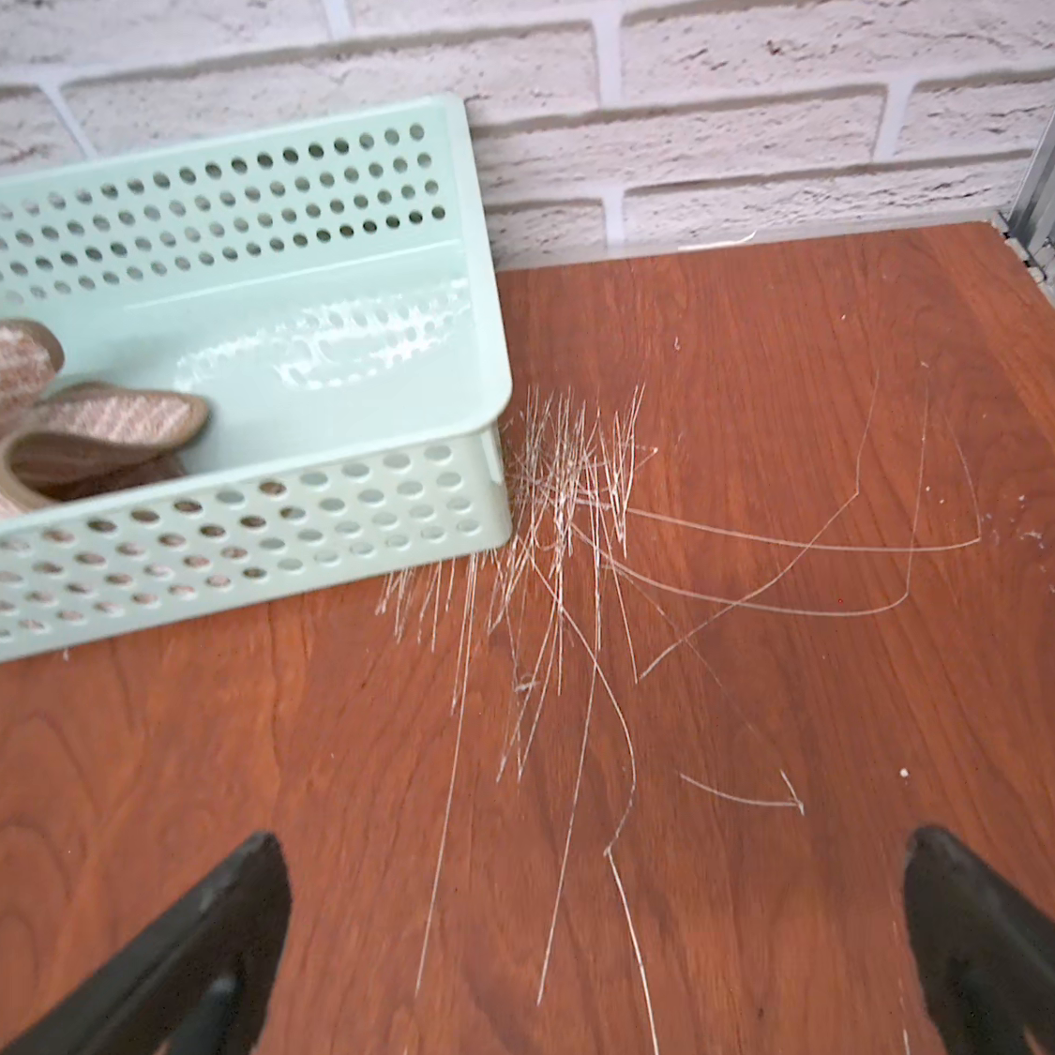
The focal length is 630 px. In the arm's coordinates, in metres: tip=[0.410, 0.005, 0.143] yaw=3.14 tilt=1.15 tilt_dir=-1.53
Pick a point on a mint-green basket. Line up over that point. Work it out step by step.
Mint-green basket: pixel (267, 271)
Where the gripper would land: (654, 971)
Gap right in the picture ≈ -0.231 m
Gap up in the picture ≈ 0.345 m
Picture right, in the arm's axes = (cos(yaw), sin(yaw)) = (cos(3.14), sin(3.14)) = (-1.000, 0.002)
Picture up, in the arm's axes = (-sin(yaw), cos(yaw)) = (-0.002, -1.000)
Move = gap right × picture right + gap up × picture up = -0.231 × (-1.000, 0.002) + 0.345 × (-0.002, -1.000) = (0.230, -0.345) m
Target = tip + move = (0.410, 0.005) + (0.230, -0.345) = (0.640, -0.340) m
Distance to move = √(0.230² + (-0.345)²) = 0.415 m
Lined up already (within 0.02 m)? 0.415 ≥ 0.02, so no
